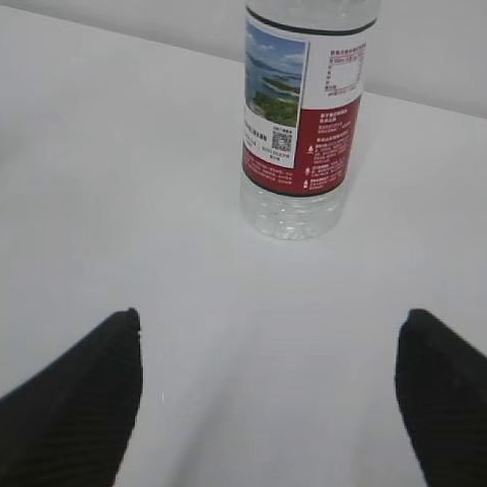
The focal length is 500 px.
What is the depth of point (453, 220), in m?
0.32
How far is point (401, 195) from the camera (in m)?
0.34
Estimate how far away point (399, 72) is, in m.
0.44
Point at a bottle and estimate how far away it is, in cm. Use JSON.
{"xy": [304, 45], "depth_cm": 22.1}
